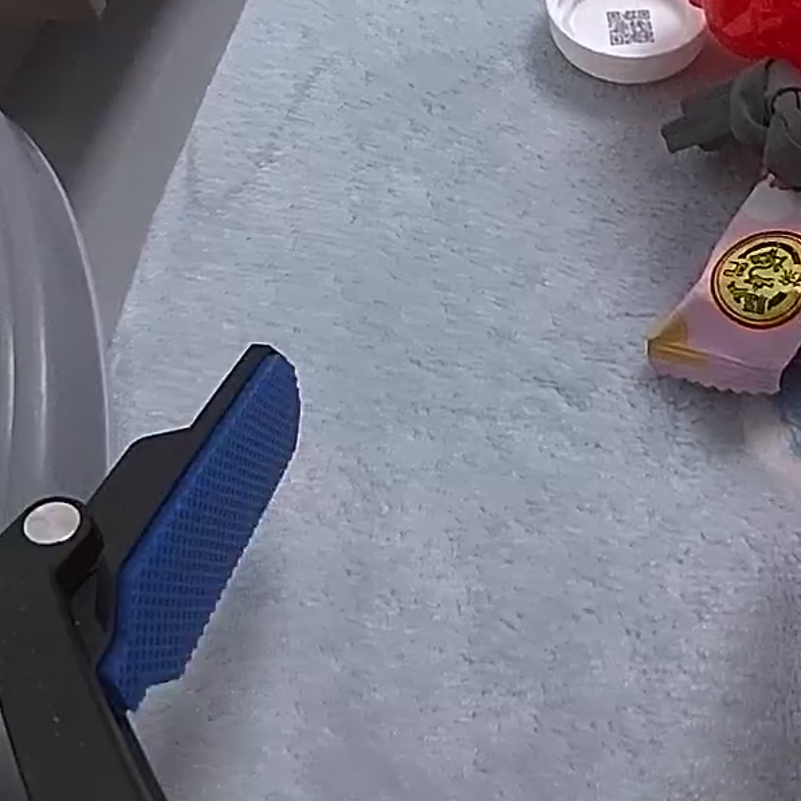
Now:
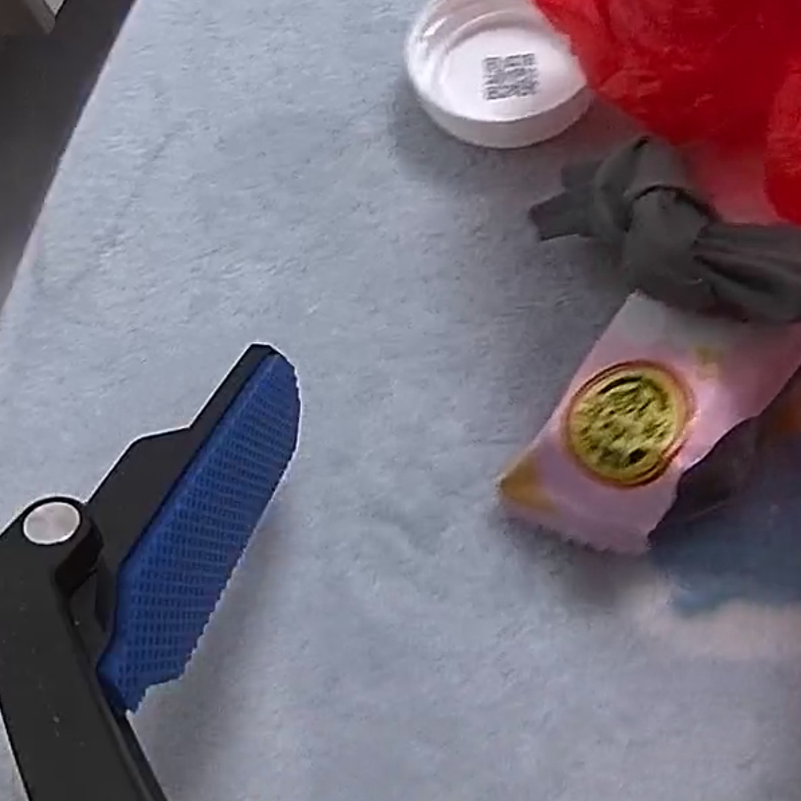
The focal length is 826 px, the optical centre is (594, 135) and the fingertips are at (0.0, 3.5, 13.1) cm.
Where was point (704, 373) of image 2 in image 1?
out of view
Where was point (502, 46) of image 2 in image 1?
[620, 3]
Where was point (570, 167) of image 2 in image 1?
[690, 97]
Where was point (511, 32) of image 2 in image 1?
out of view
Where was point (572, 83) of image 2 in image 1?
[685, 33]
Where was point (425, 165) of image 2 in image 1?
[561, 96]
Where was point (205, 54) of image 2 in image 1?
[347, 3]
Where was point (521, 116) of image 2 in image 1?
[646, 55]
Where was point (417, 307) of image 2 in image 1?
[564, 210]
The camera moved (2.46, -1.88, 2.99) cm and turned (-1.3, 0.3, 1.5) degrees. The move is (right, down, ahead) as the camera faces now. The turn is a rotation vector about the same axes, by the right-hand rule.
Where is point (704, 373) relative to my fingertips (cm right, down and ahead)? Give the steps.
Match in image 1: out of view, so can't triangulate
Estimated depth: about 10.8 cm
Right of the camera = (x - centre x) * depth / focal length = (704 - 594) * 10.8 / 826 = 1.4 cm
Down from the camera = (y - centre y) * depth / focal length = (373 - 135) * 10.8 / 826 = 3.1 cm
Offset = (right, down, depth) - fingertips = (1.4, 3.1, 10.8) - (0.0, 3.5, 13.1) = (1.4, -0.4, -2.3) cm
Between the fingers? yes
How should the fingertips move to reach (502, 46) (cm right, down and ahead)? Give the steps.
Match in image 1: (620, 3)
Lens distortion: small
Corrected for the turn = (620, 3) rotated by (1.3, -0.3, -1.5) degrees = (612, -17)
Parallax in x = 612 - 502 = 110 px
Pixels from centre = 612 - 594 = 18 px
Depth = (focal length * move right - pixels from centre * move ahead) / parallax = (826 * 2.46 - 18 * 2.99) / 110 = (2031.96 - 53.82) / 110 = 1978.14 / 110 = 18.0 cm
Right of the camera = (x - centre x) * depth / focal length = (502 - 594) * 18.0 / 826 = -2.0 cm
Down from the camera = (y - centre y) * depth / focal length = (46 - 135) * 18.0 / 826 = -1.9 cm
Offset = (right, down, depth) - fingertips = (-2.0, -1.9, 18.0) - (0.0, 3.5, 13.1) = (-2.0, -5.4, 4.9) cm
Between the fingers? no
